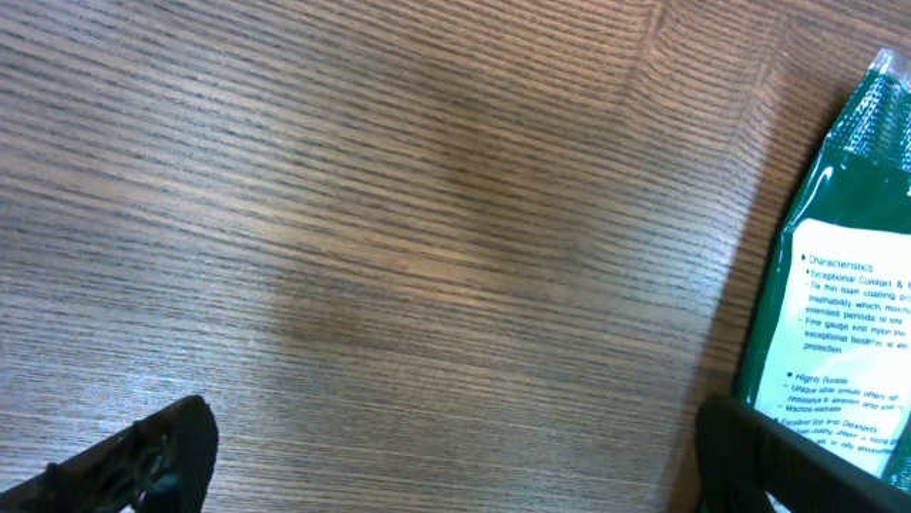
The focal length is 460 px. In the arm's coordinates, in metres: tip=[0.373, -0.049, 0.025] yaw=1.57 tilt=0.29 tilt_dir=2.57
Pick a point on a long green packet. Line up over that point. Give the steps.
Long green packet: pixel (827, 362)
Going straight down, the gripper lands at: (431, 347)
Error right in the picture ≈ 0.120 m
Error up in the picture ≈ -0.007 m
Picture right, in the arm's axes = (cos(yaw), sin(yaw)) = (cos(1.57), sin(1.57)) = (0.001, 1.000)
Picture up, in the arm's axes = (-sin(yaw), cos(yaw)) = (-1.000, 0.001)
Move = error right × picture right + error up × picture up = 0.120 × (0.001, 1.000) + (-0.007) × (-1.000, 0.001) = (0.007, 0.120) m
Target = tip + move = (0.373, -0.049) + (0.007, 0.120) = (0.380, 0.071) m
Length of the move = √(0.007² + 0.120²) = 0.120 m
Lined up to begin with (within 0.02 m)? 0.120 ≥ 0.02, so no
